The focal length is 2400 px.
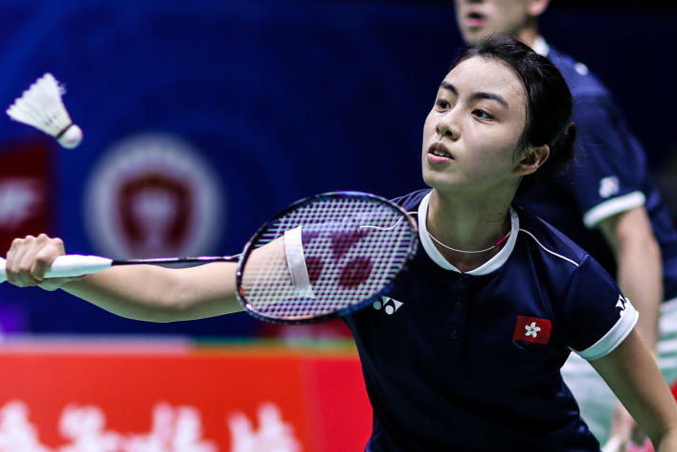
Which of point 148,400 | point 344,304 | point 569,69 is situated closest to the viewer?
point 344,304

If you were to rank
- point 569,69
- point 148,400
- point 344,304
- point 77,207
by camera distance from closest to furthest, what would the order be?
point 344,304, point 569,69, point 148,400, point 77,207

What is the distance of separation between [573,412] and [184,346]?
10021 mm

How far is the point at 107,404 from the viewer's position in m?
10.1

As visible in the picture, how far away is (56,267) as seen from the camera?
4.54 meters

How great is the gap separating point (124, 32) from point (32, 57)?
27.8 inches

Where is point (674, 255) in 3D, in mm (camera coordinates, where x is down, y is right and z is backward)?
(92, 1061, -7566)

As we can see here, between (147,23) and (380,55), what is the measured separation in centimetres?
163

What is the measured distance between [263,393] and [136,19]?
641 cm

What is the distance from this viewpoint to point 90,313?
53.4ft

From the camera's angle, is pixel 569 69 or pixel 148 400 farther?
pixel 148 400

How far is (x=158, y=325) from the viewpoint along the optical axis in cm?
1704

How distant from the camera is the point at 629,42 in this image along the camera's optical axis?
17.4m

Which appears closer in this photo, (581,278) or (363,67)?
(581,278)

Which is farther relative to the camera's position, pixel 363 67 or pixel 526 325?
pixel 363 67

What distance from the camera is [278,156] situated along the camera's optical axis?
54.3 ft

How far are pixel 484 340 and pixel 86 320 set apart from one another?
11.7 meters

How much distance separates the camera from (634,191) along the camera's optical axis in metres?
6.89

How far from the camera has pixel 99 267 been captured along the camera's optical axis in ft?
15.0

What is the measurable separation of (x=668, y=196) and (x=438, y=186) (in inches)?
514

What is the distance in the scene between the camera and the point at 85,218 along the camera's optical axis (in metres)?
16.2

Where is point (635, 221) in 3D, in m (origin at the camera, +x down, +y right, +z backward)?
(-0.01, 0.85, -6.86)

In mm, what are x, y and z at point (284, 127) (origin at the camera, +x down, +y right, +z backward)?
(-677, -370, -16543)
